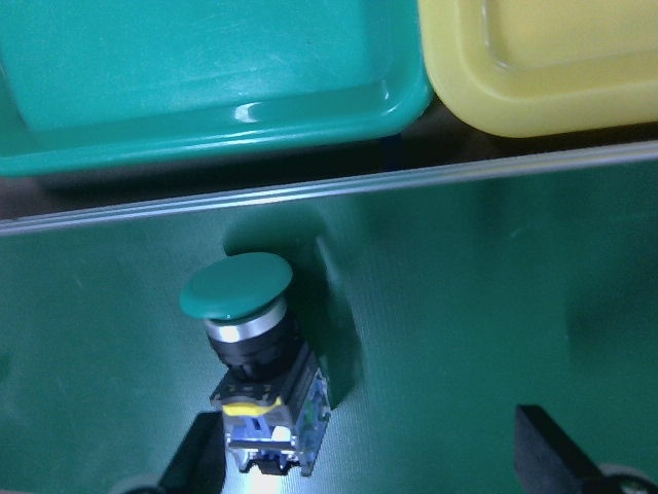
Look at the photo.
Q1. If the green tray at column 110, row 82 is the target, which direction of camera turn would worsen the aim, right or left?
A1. right

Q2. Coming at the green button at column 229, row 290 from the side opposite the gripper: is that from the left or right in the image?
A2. left

